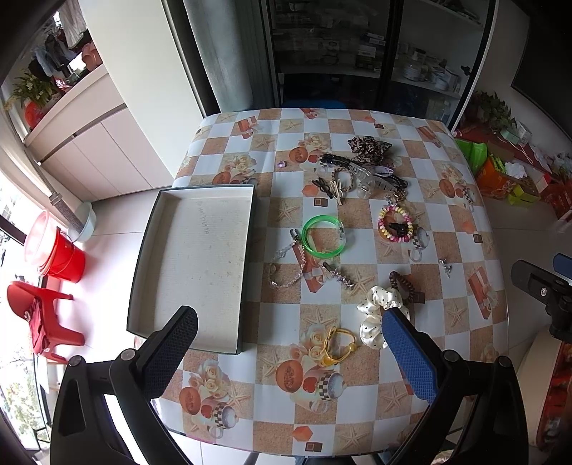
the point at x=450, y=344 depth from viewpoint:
11 inches
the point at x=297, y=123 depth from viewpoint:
20 inches
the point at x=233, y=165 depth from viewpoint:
18 inches
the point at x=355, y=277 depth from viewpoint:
14 inches
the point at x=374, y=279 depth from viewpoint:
13 inches
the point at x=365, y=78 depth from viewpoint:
28 inches
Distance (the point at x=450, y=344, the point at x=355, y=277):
9 inches
